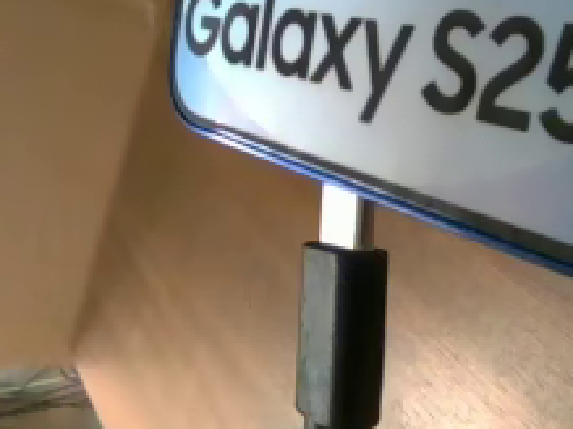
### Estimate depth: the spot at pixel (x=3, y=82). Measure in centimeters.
81.5 cm

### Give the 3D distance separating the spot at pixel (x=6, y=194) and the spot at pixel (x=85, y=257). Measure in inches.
4.3 in

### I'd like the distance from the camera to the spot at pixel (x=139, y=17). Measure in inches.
32.8 in

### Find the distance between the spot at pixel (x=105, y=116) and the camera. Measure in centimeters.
86.5 cm

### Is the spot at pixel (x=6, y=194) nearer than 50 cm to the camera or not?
No

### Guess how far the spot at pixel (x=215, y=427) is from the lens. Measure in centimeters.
65.5 cm

